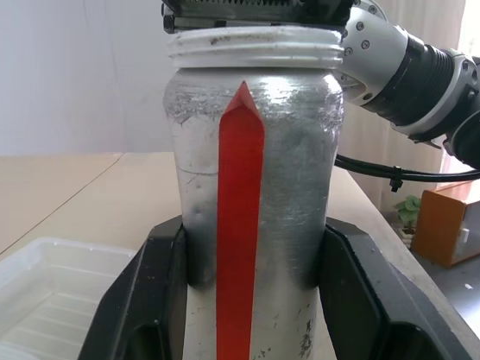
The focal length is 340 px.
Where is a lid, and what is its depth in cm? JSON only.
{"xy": [255, 47], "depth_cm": 6.5}
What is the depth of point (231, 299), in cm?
8.4
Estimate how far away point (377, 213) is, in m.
0.357
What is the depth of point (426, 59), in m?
0.226
